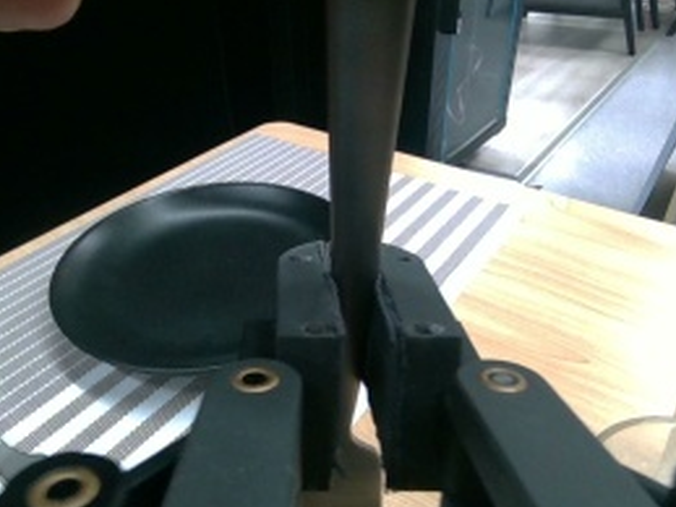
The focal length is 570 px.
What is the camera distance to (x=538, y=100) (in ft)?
8.09

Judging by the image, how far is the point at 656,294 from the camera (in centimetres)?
38.8

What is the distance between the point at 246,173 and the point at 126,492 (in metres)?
0.50

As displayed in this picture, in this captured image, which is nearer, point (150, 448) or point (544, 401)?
point (544, 401)

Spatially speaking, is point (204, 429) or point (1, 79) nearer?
point (204, 429)

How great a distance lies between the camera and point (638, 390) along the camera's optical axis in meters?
0.32

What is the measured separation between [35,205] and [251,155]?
76.1cm

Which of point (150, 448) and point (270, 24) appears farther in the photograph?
point (270, 24)

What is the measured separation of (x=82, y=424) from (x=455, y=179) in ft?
1.21

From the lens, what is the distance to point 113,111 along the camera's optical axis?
120.6 cm

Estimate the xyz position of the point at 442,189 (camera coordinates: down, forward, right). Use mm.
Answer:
(-57, 510, 91)

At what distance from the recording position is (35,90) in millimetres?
1045

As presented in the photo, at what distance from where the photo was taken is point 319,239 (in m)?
0.42

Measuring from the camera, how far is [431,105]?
151.8 cm

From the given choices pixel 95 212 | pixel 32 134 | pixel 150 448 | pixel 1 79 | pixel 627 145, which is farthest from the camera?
pixel 627 145

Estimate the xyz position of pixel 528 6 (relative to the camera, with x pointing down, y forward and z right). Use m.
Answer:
(-1.277, 3.002, 0.979)

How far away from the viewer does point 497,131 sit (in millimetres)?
2015

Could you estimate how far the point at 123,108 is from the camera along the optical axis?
1.23 meters

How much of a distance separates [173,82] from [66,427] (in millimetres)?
1167

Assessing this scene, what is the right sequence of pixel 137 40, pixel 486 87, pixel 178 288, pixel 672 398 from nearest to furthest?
pixel 672 398, pixel 178 288, pixel 137 40, pixel 486 87

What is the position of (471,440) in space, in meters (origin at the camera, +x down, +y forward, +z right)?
(0.022, 0.067, 0.015)

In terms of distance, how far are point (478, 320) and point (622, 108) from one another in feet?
7.71

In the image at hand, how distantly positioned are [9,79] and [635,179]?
178.8cm
